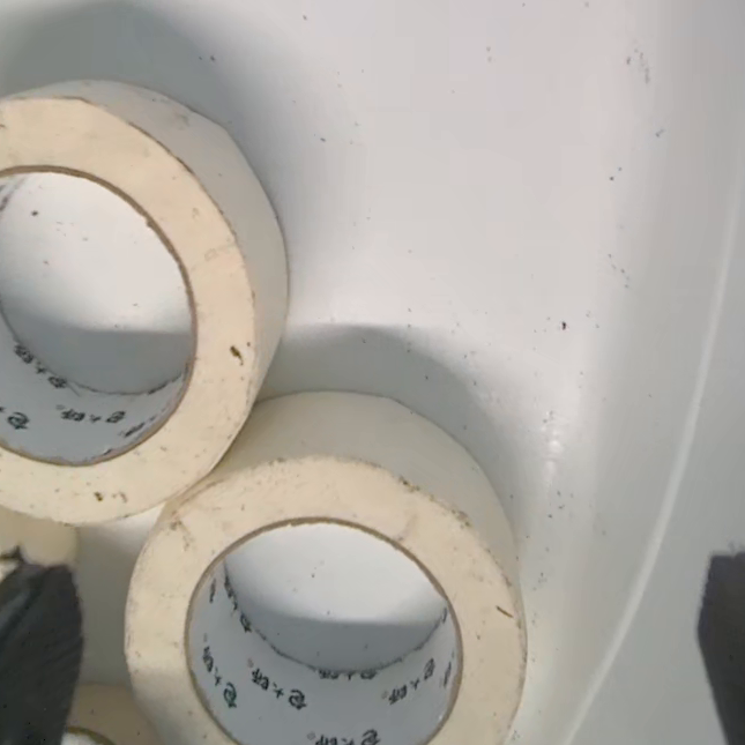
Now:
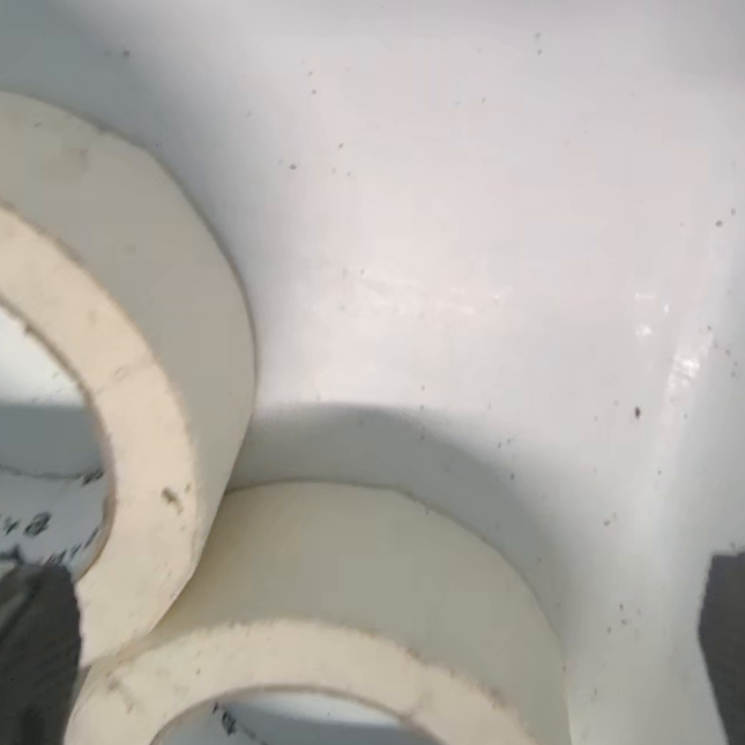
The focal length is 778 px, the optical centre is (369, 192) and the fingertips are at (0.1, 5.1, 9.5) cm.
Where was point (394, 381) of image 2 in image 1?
[388, 305]
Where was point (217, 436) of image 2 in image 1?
[267, 322]
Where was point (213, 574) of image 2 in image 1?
[255, 435]
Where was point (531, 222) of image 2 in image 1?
[486, 180]
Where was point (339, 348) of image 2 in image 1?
[349, 279]
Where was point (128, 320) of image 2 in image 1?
[219, 215]
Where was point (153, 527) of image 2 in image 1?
[220, 378]
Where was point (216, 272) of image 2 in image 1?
[267, 214]
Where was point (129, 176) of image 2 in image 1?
[214, 137]
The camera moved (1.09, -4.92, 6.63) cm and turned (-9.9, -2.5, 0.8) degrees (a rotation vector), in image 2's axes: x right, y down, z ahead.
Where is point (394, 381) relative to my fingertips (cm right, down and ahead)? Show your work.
In image 1: (388, 305)
Lens distortion: small
Corrected for the turn = (388, 305) rotated by (9.9, 2.5, -0.8) degrees = (422, 169)
Shift in y = 169 − 381 = -212 px
Pixels from centre = 169 − 192 = -23 px
Depth = (focal length × move down − pixels from centre × move ahead) ÷ shift = (778 × (-4.92) − (-23) × 6.63) ÷ (-212) = (-3827.76 − (-152.49)) ÷ (-212) = -3675.27 ÷ (-212) = 17.3 cm
Right of the camera ≈ 0.5 cm
Down from the camera ≈ 4.0 cm
Offset = (right, down, depth) − fingertips = (0.5, 4.0, 17.3) − (0.1, 5.1, 9.5) = (0.4, -1.1, 7.8) cm
Between the fingers? no
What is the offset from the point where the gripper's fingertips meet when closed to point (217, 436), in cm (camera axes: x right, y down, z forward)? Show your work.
In image 1: (267, 322)
Lens distortion: small
Corrected for the turn = (267, 322) rotated by (9.9, 2.5, -0.8) degrees = (303, 187)
Shift in y = 187 − 436 = -249 px
Pixels from centre = 187 − 192 = -5 px
Depth = (focal length × move down − pixels from centre × move ahead) ÷ shift = (778 × (-4.92) − (-5) × 6.63) ÷ (-249) = (-3827.76 − (-33.15)) ÷ (-249) = -3794.61 ÷ (-249) = 15.2 cm
Right of the camera ≈ -3.0 cm
Down from the camera ≈ 4.5 cm
Offset = (right, down, depth) − fingertips = (-3.0, 4.5, 15.2) − (0.1, 5.1, 9.5) = (-3.1, -0.6, 5.7) cm
Between the fingers? no
